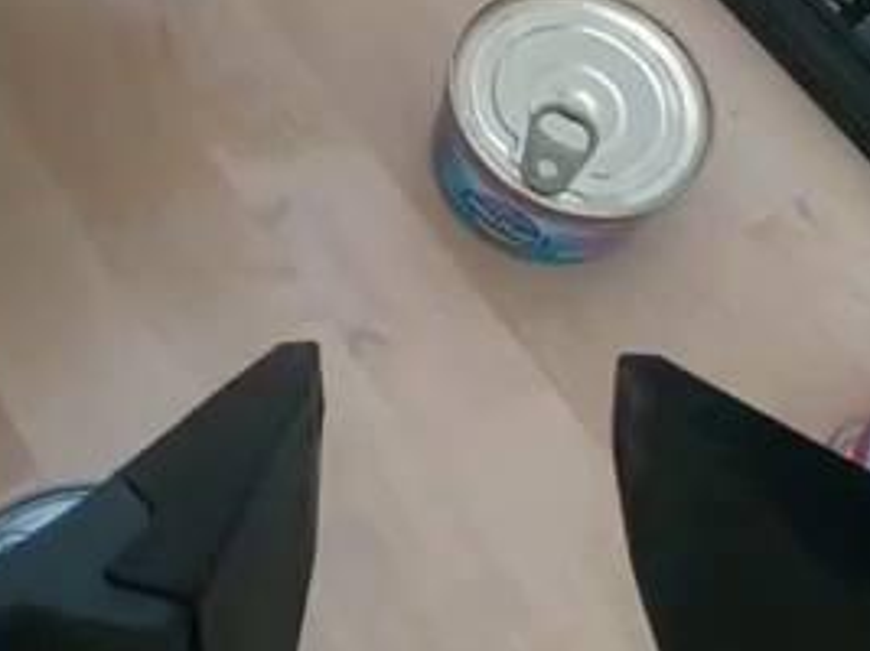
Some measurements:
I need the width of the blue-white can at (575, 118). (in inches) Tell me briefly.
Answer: The blue-white can at (575, 118) has a width of 3 inches.
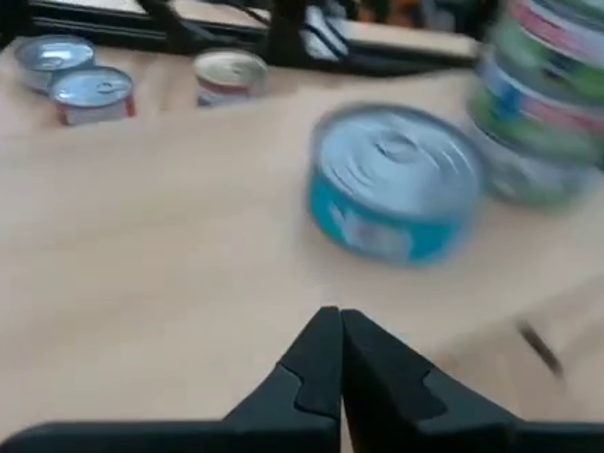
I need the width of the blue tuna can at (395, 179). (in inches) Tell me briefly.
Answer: The blue tuna can at (395, 179) has a width of 3 inches.
